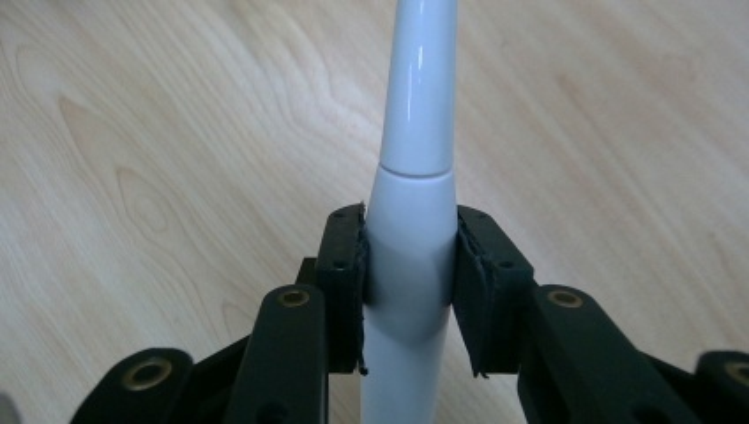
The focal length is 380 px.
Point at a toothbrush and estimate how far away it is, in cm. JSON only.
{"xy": [412, 214], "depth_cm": 8.5}
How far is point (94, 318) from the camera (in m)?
0.21
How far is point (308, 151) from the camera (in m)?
0.21
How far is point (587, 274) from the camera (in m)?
0.20
